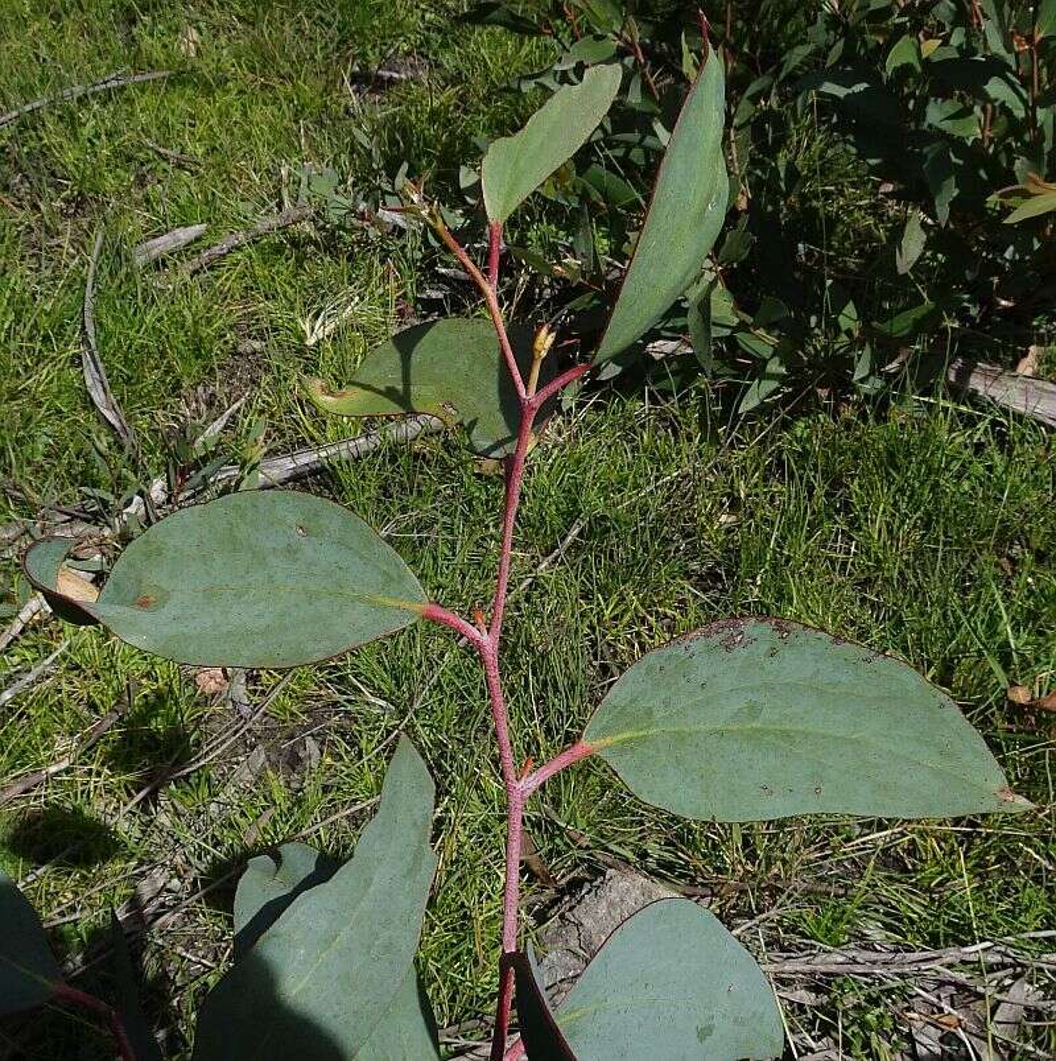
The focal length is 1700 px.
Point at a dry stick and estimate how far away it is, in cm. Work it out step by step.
Pixel: (331, 453)
Edge pixels: (213, 482), (442, 421)
Size in pixels = √((442 - 213)² + (482 - 421)²) = 237 px
Actual size ≈ 14.5 cm
Depth = focal length · actual size / size in pixels = 1700 · 14.5 / 237 = 104.0 cm
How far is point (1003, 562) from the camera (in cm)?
95.3
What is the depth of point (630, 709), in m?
0.539
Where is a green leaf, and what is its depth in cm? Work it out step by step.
Pixel: (790, 730)
Edge pixels: (599, 706), (991, 758)
Size in pixels = √((991 - 599)² + (758 - 706)²) = 395 px
Actual size ≈ 12.0 cm
Depth = focal length · actual size / size in pixels = 1700 · 12.0 / 395 = 51.6 cm
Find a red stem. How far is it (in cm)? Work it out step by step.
Pixel: (494, 252)
Edge pixels: (493, 289), (495, 222)
Size in pixels = √((495 - 493)² + (289 - 222)²) = 67 px
Actual size ≈ 2.1 cm
Depth = focal length · actual size / size in pixels = 1700 · 2.1 / 67 = 53.3 cm
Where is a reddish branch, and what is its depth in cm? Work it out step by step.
Pixel: (495, 626)
Edge pixels: (495, 223), (515, 1048)
Size in pixels = √((515 - 495)² + (1048 - 223)²) = 825 px
Actual size ≈ 25.4 cm
Depth = focal length · actual size / size in pixels = 1700 · 25.4 / 825 = 52.3 cm
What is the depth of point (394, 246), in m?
1.175
